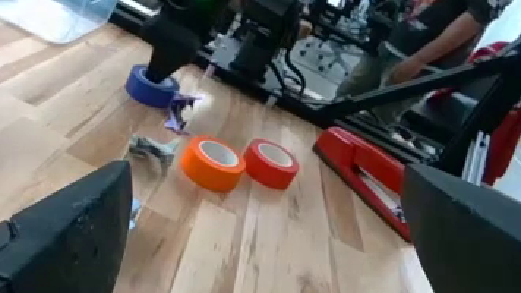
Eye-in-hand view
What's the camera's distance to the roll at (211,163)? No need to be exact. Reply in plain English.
The depth is 0.46 m.

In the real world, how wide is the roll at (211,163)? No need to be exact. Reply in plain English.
About 0.06 m across.

